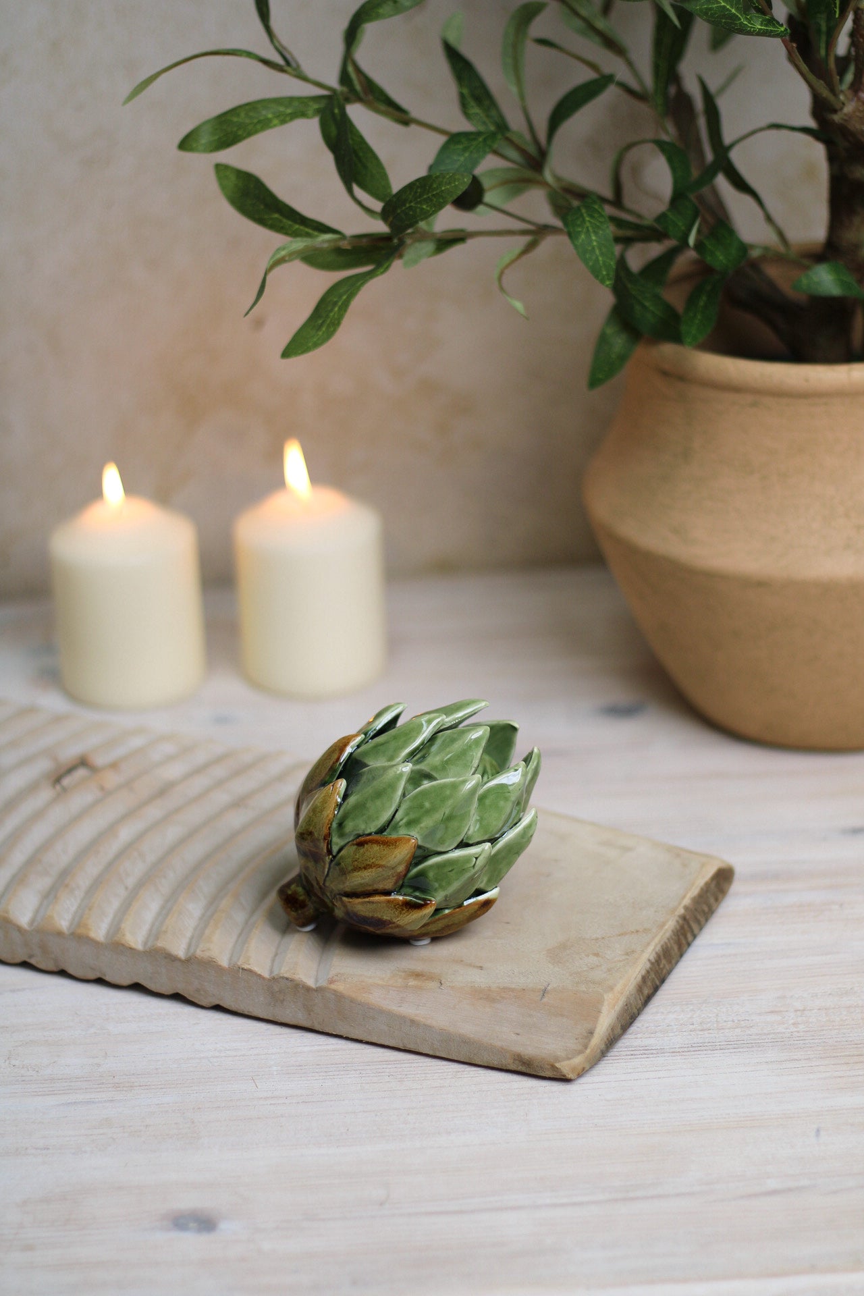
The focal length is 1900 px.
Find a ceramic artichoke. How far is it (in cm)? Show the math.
Pixel: (411, 823)
Edge pixels: (289, 916), (535, 748)
Apparent span = √((535 - 289)² + (916 - 748)²) = 298 px
Physical span ≈ 10.4 cm
Depth = focal length · physical span / apparent span = 1900 · 10.4 / 298 = 66.3 cm
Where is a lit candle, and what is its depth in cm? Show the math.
Pixel: (310, 588)
Edge pixels: (294, 441), (318, 695)
Apparent span = √((318 - 294)² + (695 - 441)²) = 255 px
Physical span ≈ 12.1 cm
Depth = focal length · physical span / apparent span = 1900 · 12.1 / 255 = 90.2 cm
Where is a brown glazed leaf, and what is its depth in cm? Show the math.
Pixel: (318, 831)
Edge pixels: (314, 888), (328, 783)
Apparent span = √((328 - 314)² + (888 - 783)²) = 106 px
Physical span ≈ 3.6 cm
Depth = focal length · physical span / apparent span = 1900 · 3.6 / 106 = 64.5 cm
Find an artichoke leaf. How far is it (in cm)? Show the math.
Pixel: (397, 742)
Edge pixels: (350, 767), (443, 718)
Apparent span = √((443 - 350)² + (767 - 718)²) = 105 px
Physical span ≈ 3.7 cm
Depth = focal length · physical span / apparent span = 1900 · 3.7 / 105 = 67.0 cm
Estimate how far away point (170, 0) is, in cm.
88.3
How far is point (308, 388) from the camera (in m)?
0.978
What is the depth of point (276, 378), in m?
0.974
